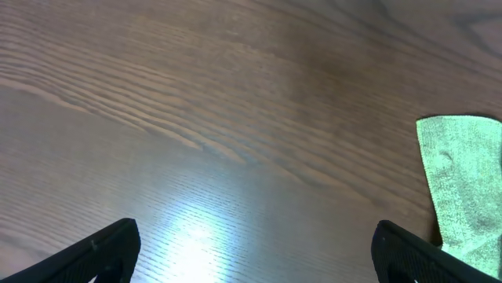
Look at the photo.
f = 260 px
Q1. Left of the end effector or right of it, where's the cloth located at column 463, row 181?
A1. right

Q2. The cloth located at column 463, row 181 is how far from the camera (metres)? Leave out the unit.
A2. 0.305

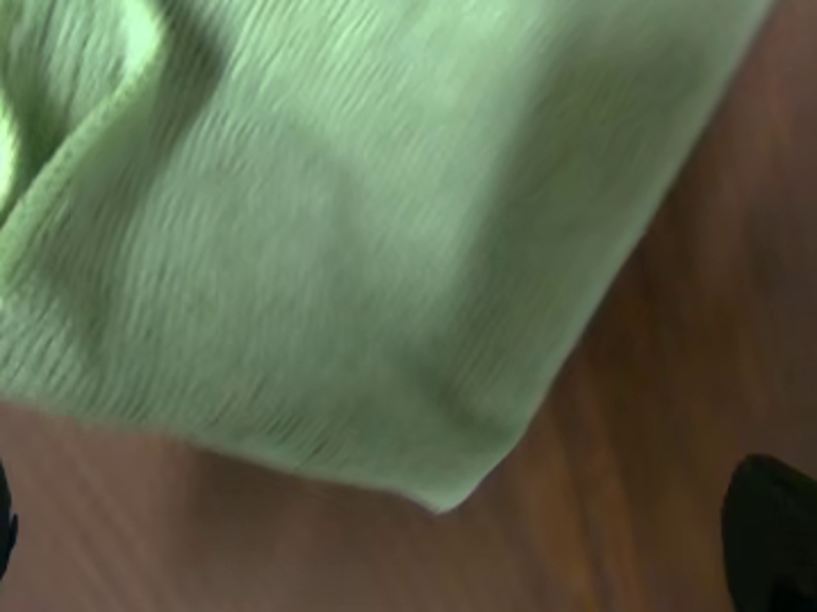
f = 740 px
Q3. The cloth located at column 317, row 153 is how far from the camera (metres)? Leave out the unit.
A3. 0.147

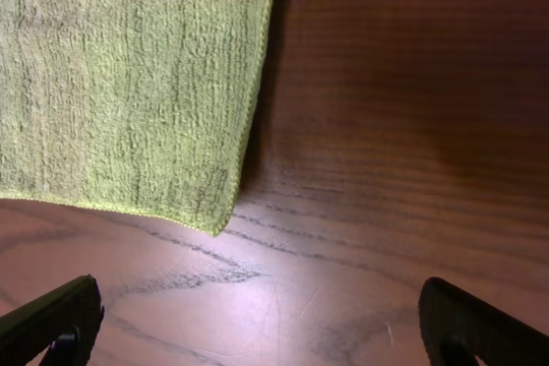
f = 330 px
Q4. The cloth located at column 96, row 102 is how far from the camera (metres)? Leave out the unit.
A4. 0.173

